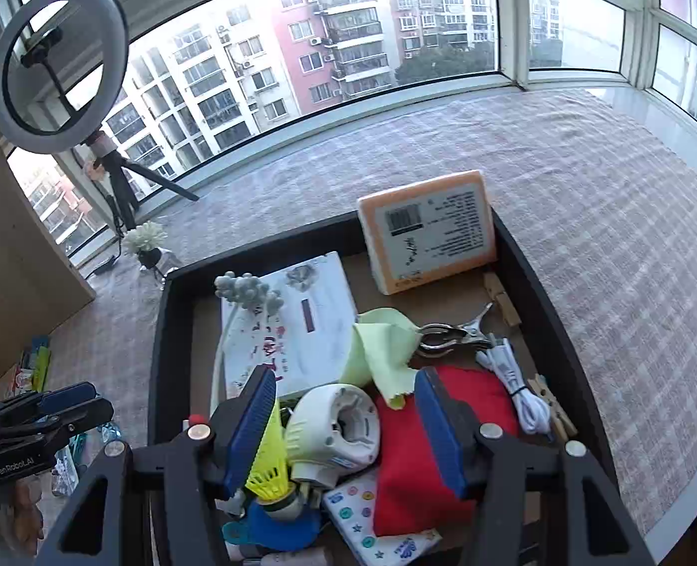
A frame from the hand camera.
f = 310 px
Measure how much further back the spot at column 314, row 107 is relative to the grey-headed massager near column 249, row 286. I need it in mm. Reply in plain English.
Estimated 282 mm.

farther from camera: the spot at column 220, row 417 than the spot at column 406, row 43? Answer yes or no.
No.

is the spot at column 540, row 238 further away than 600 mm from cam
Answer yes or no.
No.

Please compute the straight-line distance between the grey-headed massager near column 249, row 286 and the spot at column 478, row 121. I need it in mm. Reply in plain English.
It comes to 468 mm.

